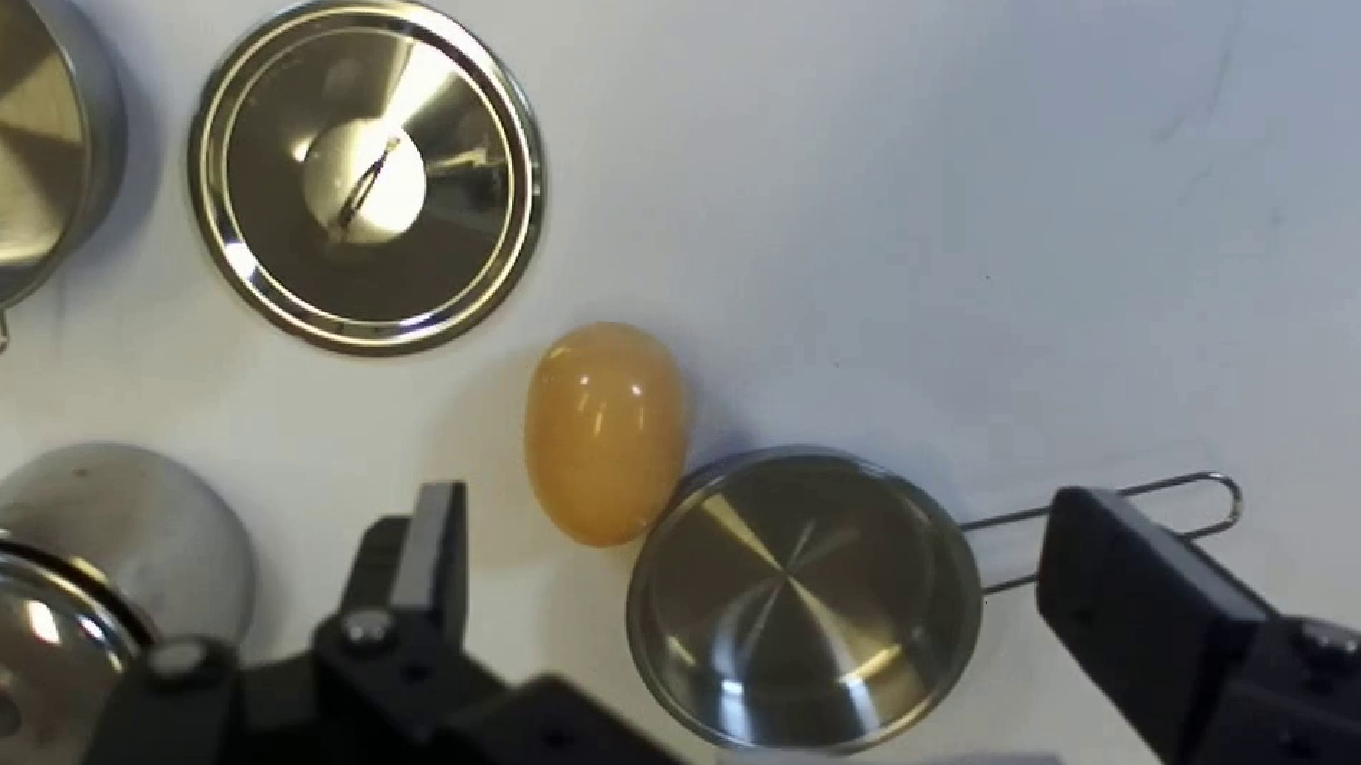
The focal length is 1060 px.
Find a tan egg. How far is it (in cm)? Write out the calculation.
Position in the image: (604, 433)
Edges: (592, 547), (619, 324)
Apparent span = √((619 − 592)² + (547 − 324)²) = 225 px
True span ≈ 6.0 cm
Depth = focal length × true span ÷ apparent span = 1060 × 6.0 ÷ 225 = 28.3 cm
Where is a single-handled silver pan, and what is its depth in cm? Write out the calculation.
Position in the image: (803, 604)
Edges: (639, 559), (973, 650)
Apparent span = √((973 − 639)² + (650 − 559)²) = 346 px
True span ≈ 9.7 cm
Depth = focal length × true span ÷ apparent span = 1060 × 9.7 ÷ 346 = 29.7 cm
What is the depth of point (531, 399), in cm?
28.6
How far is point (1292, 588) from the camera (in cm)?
30.9
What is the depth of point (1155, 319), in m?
0.287
